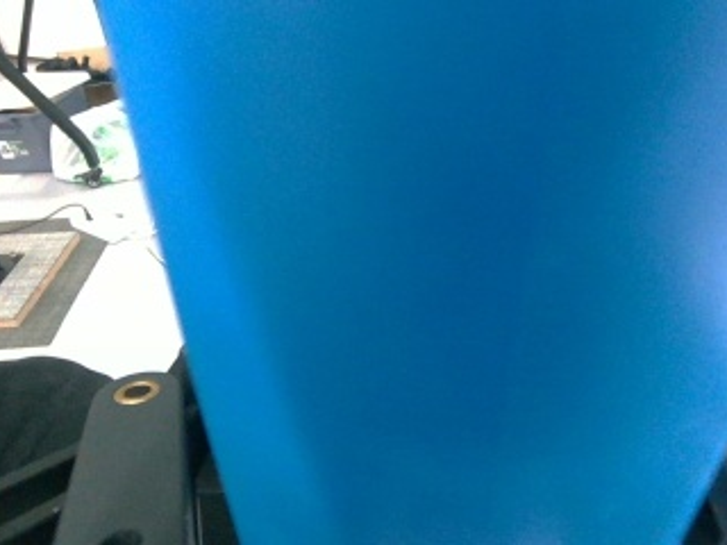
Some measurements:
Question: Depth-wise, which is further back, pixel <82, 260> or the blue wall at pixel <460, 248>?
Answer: pixel <82, 260>

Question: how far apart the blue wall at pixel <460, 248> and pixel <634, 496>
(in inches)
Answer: ~1.7 inches

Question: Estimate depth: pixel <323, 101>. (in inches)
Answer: ~1.5 inches

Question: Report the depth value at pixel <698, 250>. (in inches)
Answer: ~1.7 inches

